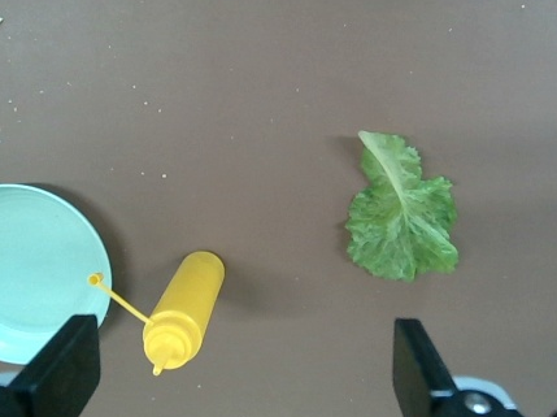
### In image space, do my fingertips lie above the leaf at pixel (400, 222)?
No.

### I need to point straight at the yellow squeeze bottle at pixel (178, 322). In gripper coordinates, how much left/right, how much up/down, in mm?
The gripper should go 70 mm to the left and 105 mm down.

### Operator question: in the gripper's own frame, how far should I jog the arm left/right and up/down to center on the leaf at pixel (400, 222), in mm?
Aligning the claw with the leaf at pixel (400, 222) in the tool frame takes 131 mm to the right and 56 mm down.

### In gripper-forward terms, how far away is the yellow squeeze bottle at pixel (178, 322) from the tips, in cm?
21.9 cm in the pointing direction.

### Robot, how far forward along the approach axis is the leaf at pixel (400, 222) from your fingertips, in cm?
Approximately 33.3 cm.

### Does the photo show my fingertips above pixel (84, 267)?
No.

